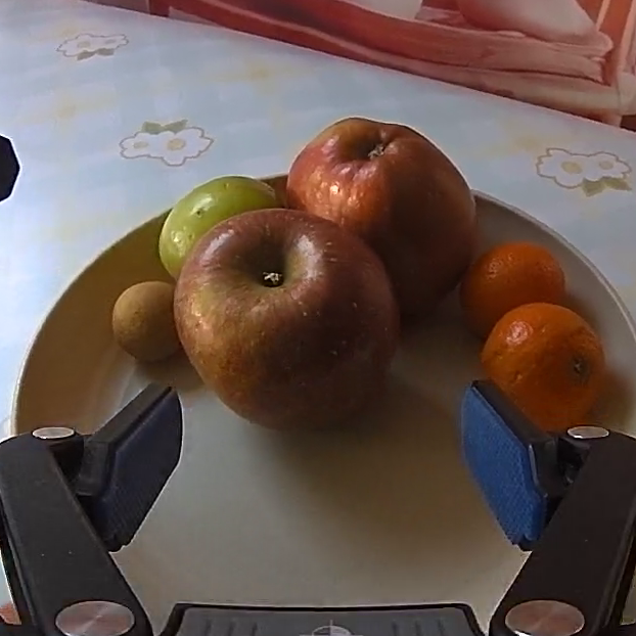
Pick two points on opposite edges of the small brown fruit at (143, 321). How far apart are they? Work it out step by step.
Physical span: about 2.8 cm
Edge pixels: (138, 283), (150, 364)
Span in pixels = sqrt((150 - 138)^2 + (364 - 283)^2) = 82 px
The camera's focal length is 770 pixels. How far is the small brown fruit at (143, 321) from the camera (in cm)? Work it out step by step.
Depth = focal length * physical span / span in pixels = 770 * 2.8 / 82 = 26.3 cm
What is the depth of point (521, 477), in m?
0.098
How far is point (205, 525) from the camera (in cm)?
21.3
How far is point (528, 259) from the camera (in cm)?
24.5
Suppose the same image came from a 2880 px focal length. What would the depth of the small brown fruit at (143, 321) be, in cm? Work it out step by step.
Depth = focal length * physical span / span in pixels = 2880 * 2.8 / 82 = 98.3 cm
